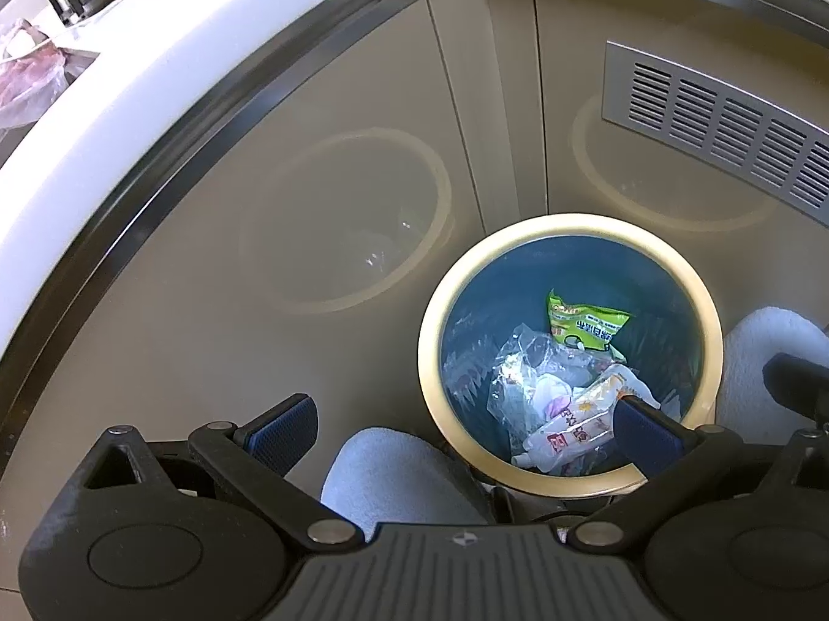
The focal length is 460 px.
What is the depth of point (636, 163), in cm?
39.4
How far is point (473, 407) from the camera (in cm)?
52.8
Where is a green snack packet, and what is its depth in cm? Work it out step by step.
Position in the image: (586, 324)
Opposite edges: (548, 315), (615, 334)
Span in the image = √((615 - 548)² + (334 - 315)²) = 70 px
True span ≈ 8.9 cm
Depth = focal length · true span / span in the image = 460 · 8.9 / 70 = 58.5 cm
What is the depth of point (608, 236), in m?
0.45
